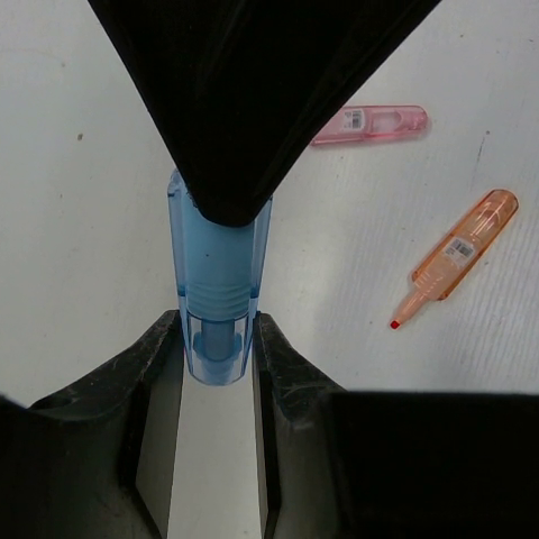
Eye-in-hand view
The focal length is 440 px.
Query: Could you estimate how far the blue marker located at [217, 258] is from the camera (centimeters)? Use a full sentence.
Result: Along the camera's viewing axis, the blue marker located at [217, 258] is 12.6 cm out.
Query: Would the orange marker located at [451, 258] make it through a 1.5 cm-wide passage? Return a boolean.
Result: false
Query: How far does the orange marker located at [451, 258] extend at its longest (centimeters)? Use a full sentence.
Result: The maximum extent of the orange marker located at [451, 258] is roughly 11.7 cm.
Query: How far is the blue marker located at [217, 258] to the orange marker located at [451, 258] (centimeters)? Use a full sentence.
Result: The distance separating the blue marker located at [217, 258] and the orange marker located at [451, 258] is roughly 22.3 cm.
